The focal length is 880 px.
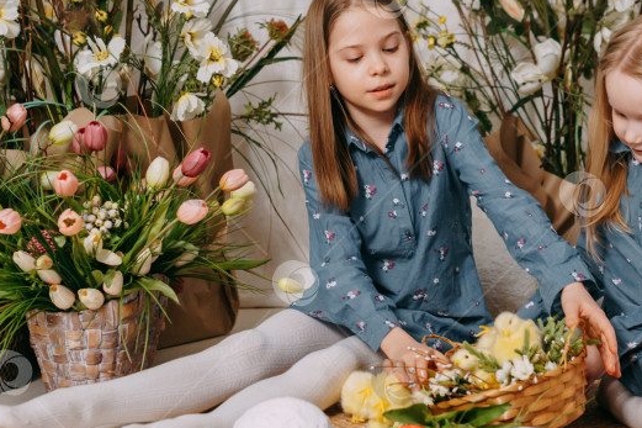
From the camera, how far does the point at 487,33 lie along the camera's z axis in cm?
179

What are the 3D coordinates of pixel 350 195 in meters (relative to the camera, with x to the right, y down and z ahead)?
(0.05, -0.03, 1.47)

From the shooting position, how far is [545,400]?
3.55 ft

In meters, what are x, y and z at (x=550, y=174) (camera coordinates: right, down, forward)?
(0.44, -0.08, 1.67)

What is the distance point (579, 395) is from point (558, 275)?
189 mm

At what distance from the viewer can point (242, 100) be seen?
2.02 metres

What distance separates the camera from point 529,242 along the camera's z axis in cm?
132

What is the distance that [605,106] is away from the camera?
4.43 feet

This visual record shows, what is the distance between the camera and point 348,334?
4.94 ft

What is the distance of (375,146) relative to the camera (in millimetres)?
1478

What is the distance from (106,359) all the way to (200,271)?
0.30m

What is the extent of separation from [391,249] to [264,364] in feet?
0.94

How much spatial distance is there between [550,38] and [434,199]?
1.51 ft

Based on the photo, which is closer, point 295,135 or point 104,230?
point 104,230

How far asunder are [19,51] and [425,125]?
2.39 ft

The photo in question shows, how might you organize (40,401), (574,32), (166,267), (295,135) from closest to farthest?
(40,401) < (166,267) < (574,32) < (295,135)

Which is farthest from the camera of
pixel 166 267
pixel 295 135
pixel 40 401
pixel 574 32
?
pixel 295 135

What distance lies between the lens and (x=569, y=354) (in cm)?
113

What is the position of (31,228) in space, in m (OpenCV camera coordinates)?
(-0.43, 0.02, 1.33)

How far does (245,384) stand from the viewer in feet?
4.54

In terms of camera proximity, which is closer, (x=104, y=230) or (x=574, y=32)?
(x=104, y=230)

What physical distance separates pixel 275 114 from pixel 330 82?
0.35 m

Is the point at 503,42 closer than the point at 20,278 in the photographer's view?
No
